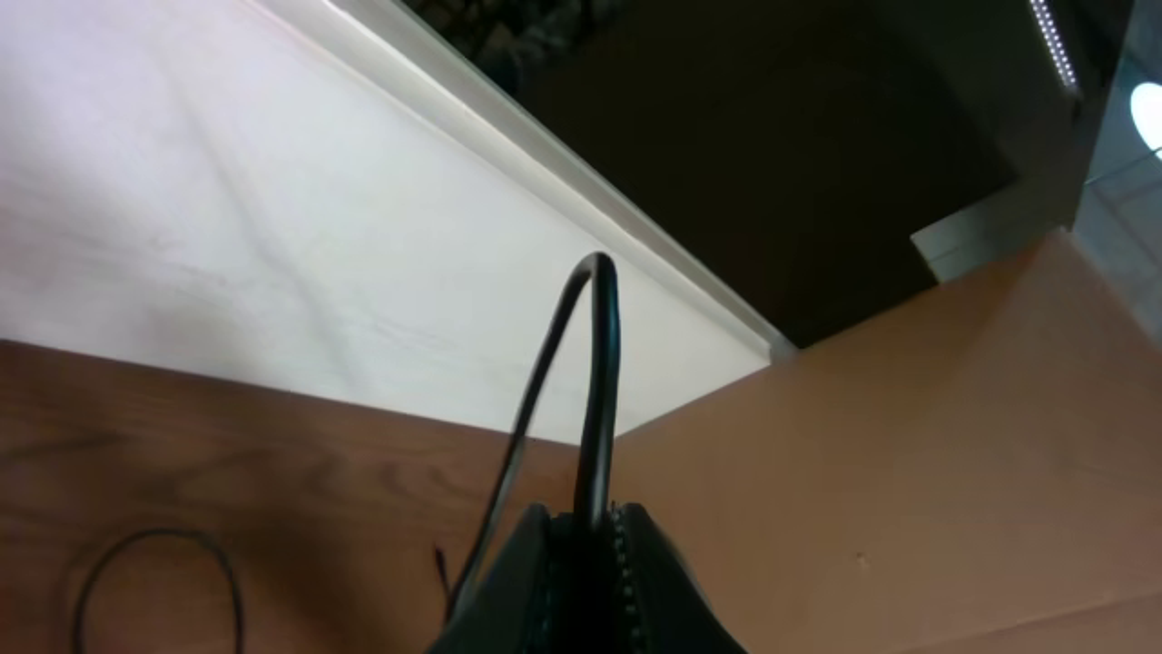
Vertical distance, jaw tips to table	466 mm
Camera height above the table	520 mm
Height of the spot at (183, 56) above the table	301 mm
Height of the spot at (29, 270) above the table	90 mm
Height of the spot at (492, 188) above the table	337 mm
